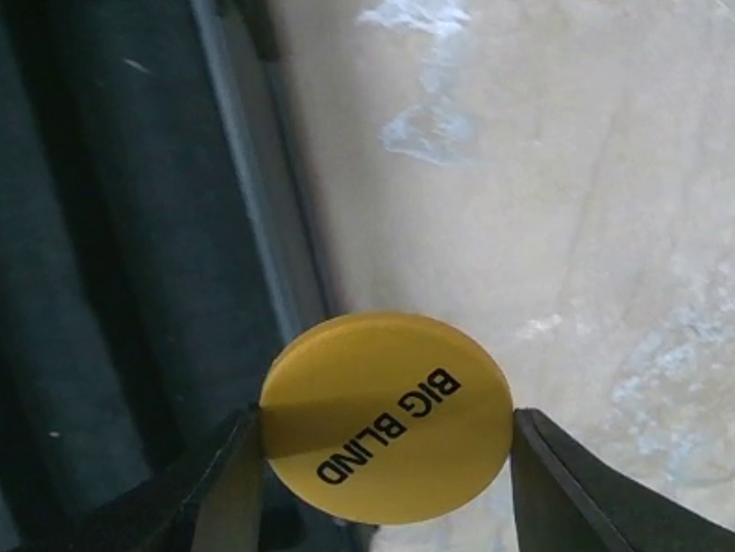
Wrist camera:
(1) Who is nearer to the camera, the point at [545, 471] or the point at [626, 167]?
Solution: The point at [545, 471].
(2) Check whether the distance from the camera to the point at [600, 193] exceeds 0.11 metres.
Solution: yes
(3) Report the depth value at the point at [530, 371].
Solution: 0.269 metres or so.
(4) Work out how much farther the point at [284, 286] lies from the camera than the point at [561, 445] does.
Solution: 0.104 metres behind.
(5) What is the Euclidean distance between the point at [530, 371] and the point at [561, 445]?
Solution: About 0.155 metres, straight-line.
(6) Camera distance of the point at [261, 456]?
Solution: The camera is 0.134 metres from the point at [261, 456].
